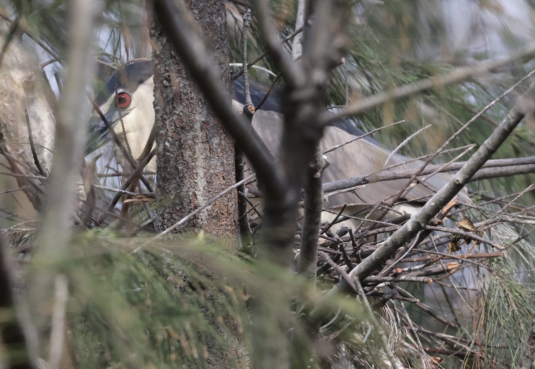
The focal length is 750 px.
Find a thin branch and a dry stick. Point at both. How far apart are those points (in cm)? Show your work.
Thin branch: pixel (203, 207), depth ≈ 94.5 cm
Dry stick: pixel (238, 152), depth ≈ 104.3 cm
Gap in the image plane ≈ 8.3 cm
Depth gap = 104.3 − 94.5 = 9.8 cm
Distance = √(gap in the image plane² + depth gap²) = √(8.3² + 9.8²) = 12.8 cm
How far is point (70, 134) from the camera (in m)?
0.667
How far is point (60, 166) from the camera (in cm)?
66.5
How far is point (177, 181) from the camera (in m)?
1.008
